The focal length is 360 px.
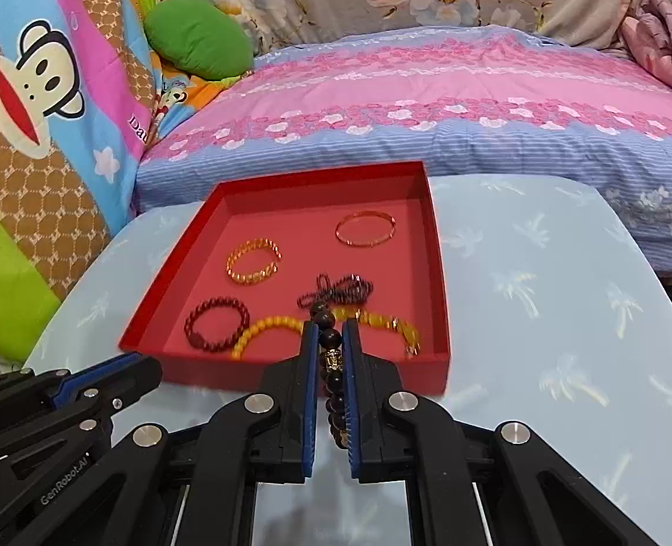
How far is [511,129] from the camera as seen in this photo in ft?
1.368

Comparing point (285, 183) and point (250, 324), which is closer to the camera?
point (250, 324)

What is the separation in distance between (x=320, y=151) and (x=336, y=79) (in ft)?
1.106

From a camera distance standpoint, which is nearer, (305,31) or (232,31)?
(232,31)

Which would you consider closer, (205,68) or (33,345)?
(33,345)

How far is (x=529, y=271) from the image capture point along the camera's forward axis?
0.283 meters

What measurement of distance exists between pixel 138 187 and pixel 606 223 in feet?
2.228

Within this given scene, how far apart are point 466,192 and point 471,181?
0.087 ft

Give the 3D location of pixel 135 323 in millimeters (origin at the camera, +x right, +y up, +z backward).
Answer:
(-163, -44, -262)

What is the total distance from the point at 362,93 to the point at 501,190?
355 millimetres

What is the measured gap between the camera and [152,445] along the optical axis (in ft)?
0.210

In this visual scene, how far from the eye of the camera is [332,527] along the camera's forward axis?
17.5 cm

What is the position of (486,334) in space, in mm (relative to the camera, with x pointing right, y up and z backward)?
(112, -47, -251)

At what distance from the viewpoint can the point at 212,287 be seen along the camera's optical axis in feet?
1.133

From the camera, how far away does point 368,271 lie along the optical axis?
1.060 ft

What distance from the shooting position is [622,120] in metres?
0.410

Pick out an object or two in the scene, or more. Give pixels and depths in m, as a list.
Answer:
- tabletop (552, 376): 0.212 m

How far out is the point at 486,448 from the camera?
0.229ft
